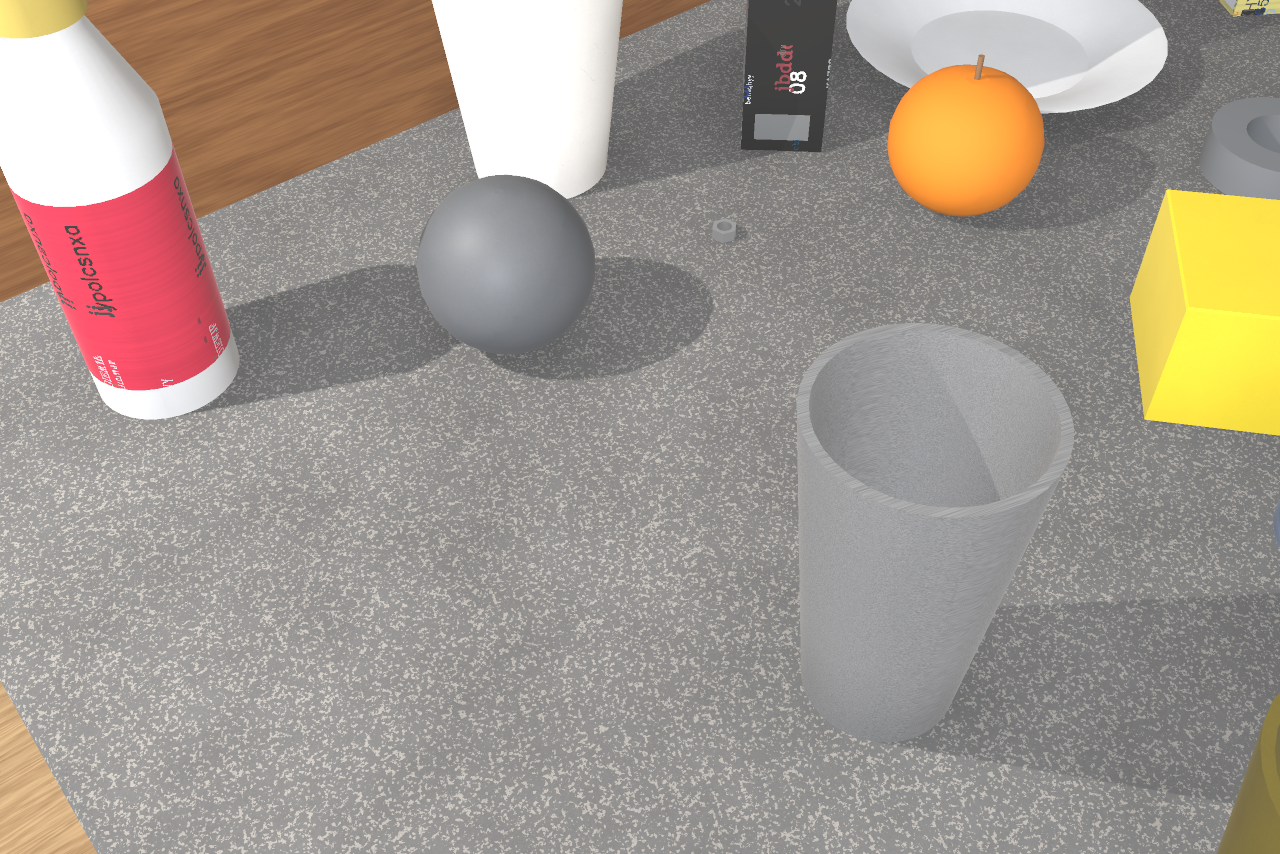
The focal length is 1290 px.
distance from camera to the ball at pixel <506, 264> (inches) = 17.7
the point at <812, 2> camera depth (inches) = 21.2
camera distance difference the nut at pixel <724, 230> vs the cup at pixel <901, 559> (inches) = 9.6
